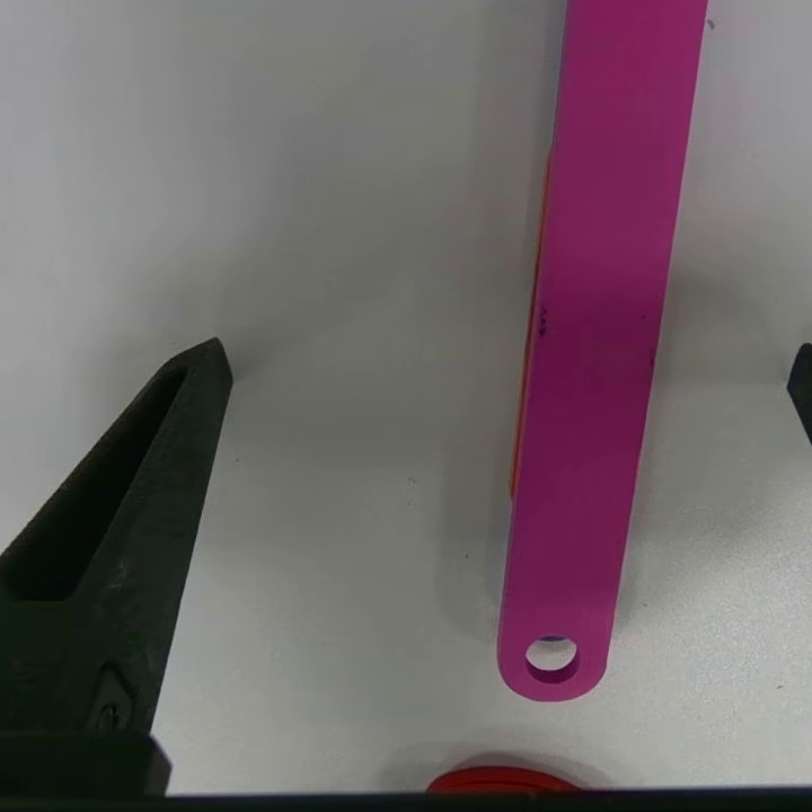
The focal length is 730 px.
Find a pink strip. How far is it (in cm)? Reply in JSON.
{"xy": [632, 37], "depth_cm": 10.4}
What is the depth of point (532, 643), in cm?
13.0
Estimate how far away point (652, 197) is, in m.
0.109
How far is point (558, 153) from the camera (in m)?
0.108
